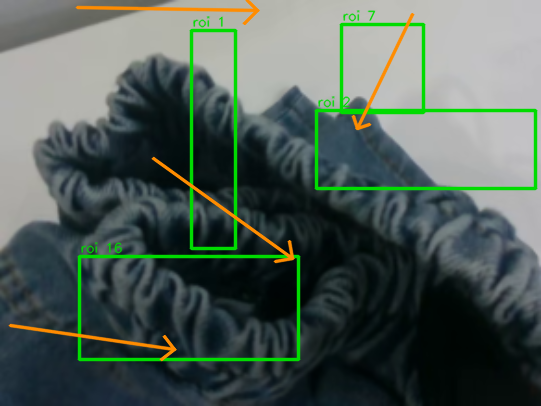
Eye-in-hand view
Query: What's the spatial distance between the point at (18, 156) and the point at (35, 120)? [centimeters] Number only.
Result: 2.5
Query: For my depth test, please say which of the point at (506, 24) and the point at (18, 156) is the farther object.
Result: point at (506, 24)
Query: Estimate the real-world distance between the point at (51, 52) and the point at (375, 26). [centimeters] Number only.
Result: 24.2
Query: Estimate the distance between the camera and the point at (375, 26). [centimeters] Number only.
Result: 41.5
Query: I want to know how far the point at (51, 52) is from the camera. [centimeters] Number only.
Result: 31.8
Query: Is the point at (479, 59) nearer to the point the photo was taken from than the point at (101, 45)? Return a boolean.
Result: False
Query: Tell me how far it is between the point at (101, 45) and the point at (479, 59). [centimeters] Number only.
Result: 27.9
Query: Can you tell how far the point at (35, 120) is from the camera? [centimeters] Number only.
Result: 29.2
